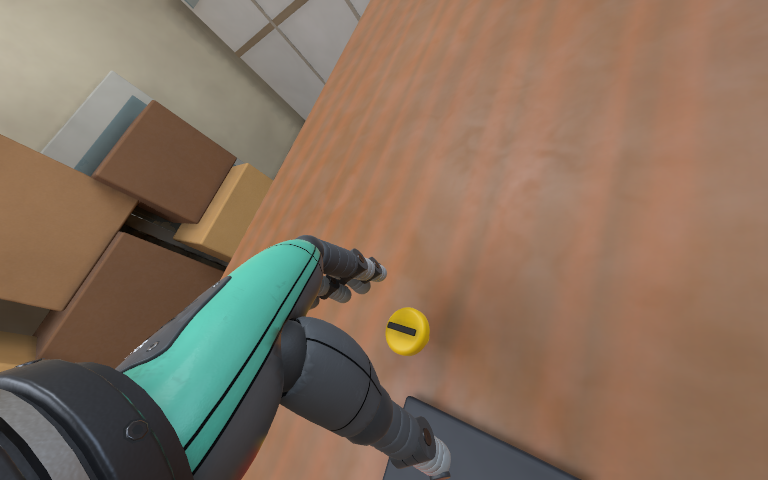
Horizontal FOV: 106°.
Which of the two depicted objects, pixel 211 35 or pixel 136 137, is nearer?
pixel 136 137

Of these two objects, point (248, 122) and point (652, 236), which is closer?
point (652, 236)

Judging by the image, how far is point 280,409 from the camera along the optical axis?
0.315 metres

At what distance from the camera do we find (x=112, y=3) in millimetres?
1782

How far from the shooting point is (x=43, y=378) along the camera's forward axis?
52mm

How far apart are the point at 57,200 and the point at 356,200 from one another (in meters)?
1.666

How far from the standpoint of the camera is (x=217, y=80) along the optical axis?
223.7 cm

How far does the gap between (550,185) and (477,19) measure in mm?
341

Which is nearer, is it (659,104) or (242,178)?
(659,104)

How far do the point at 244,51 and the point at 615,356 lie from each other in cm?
266.1

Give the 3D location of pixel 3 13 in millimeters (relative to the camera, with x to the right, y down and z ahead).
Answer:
(-1933, -1150, 1485)

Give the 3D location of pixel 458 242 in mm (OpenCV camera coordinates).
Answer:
(72, 2, 281)

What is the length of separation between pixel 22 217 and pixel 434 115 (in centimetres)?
178.6

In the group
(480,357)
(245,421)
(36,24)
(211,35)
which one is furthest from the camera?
(211,35)

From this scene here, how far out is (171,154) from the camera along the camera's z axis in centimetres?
147.8

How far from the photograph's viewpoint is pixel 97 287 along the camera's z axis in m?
1.333

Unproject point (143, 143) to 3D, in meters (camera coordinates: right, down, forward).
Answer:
(-1.146, -0.460, 1.393)

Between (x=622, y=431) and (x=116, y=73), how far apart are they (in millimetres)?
2455

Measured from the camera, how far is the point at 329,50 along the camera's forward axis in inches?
73.26

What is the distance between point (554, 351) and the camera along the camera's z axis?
19.8 cm

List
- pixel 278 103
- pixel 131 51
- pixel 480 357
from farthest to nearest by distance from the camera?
pixel 278 103, pixel 131 51, pixel 480 357

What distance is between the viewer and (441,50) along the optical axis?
460mm

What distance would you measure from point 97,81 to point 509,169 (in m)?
2.511
